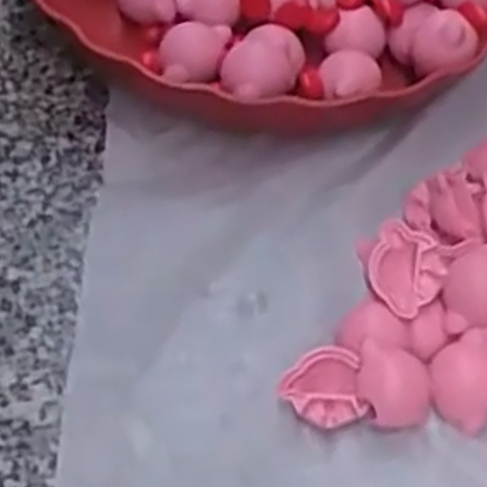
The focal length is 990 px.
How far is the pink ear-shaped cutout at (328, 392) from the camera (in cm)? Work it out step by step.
Edge pixels: (277, 387), (358, 387)
Real size ≈ 2.9 cm
Apparent size = 358 - 277 = 81 px
Distance = focal length · real size / apparent size = 990 · 2.9 / 81 = 35.4 cm
